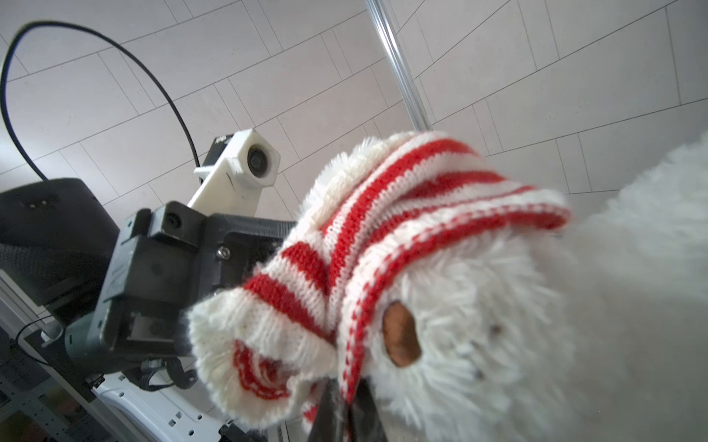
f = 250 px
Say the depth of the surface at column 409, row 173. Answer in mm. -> 76 mm
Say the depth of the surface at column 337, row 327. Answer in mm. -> 75 mm
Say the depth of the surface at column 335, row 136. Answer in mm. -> 701 mm
